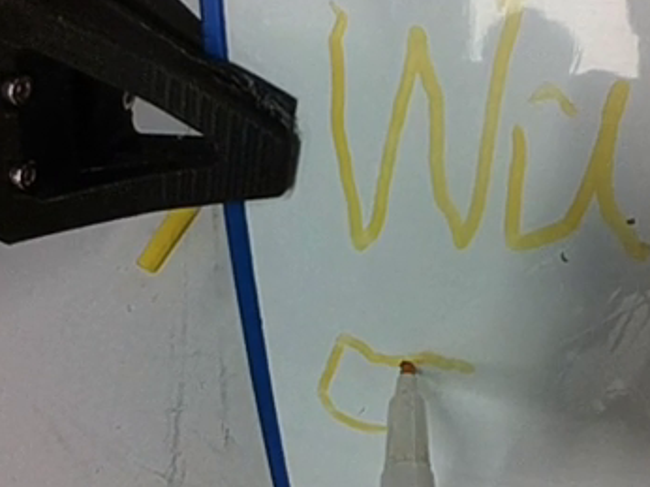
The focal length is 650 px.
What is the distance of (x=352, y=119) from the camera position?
125 mm

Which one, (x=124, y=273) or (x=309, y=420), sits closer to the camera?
(x=309, y=420)

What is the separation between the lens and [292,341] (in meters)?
0.159

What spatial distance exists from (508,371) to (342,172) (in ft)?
0.179

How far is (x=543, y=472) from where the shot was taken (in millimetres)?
139

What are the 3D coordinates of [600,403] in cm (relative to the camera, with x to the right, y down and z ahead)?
(5.7, 3.4, 12.4)

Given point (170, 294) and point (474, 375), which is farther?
point (170, 294)

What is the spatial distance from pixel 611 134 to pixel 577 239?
2.1 cm

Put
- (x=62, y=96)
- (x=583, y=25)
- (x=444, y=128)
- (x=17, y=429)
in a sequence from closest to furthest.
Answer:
1. (x=583, y=25)
2. (x=444, y=128)
3. (x=62, y=96)
4. (x=17, y=429)

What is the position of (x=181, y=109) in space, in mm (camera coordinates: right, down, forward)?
(-30, -27, 129)

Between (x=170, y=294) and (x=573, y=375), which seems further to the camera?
(x=170, y=294)

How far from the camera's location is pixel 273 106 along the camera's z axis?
129 millimetres

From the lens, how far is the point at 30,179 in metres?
0.142

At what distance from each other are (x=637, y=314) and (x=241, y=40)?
0.315ft

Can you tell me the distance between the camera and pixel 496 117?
111mm

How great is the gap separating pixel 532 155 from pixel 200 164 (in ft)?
0.228

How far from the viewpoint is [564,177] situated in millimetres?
109

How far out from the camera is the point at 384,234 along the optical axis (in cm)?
13.3

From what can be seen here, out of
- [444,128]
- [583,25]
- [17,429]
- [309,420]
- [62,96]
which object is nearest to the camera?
[583,25]

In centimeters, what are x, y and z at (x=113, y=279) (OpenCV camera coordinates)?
(-11.6, 1.9, 34.2)

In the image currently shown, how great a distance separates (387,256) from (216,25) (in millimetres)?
60

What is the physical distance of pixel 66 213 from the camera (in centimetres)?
14.4
